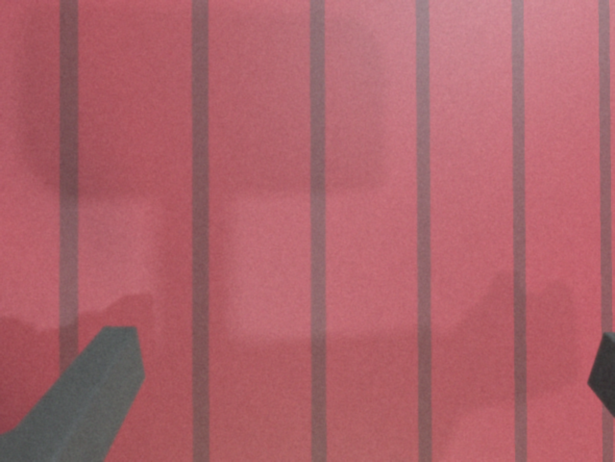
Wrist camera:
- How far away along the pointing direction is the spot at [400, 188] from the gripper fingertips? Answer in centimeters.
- 4 centimeters from the fingertips.
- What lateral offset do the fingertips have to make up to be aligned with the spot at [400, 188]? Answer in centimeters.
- Approximately 1 centimeter to the right.
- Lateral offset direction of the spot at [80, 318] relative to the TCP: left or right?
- Hmm, left.
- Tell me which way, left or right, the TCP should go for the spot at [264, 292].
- I'd say left.
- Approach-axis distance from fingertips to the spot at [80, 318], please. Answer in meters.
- Something like 0.01 meters.
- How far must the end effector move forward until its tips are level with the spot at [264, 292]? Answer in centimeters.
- Roughly 2 centimeters ahead of the tips.
